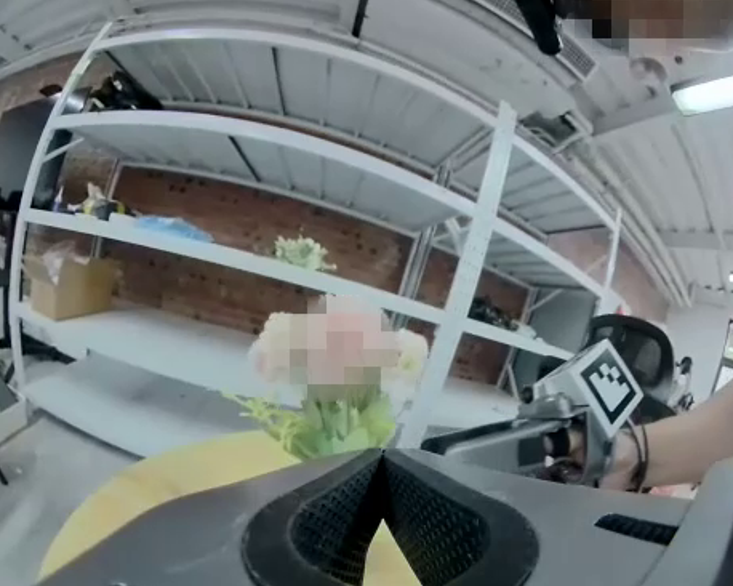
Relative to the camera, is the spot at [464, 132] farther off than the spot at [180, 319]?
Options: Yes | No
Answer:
No
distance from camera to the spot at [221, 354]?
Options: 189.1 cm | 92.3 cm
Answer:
92.3 cm
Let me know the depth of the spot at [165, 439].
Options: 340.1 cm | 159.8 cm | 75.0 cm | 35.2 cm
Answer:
75.0 cm
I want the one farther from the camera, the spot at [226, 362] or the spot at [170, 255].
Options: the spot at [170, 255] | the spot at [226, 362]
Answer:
the spot at [170, 255]
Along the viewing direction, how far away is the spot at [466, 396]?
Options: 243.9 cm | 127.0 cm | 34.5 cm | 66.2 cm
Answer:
127.0 cm
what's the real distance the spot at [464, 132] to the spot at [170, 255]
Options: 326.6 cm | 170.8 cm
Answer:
170.8 cm
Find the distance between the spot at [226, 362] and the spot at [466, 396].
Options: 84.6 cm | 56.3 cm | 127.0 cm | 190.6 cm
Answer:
127.0 cm
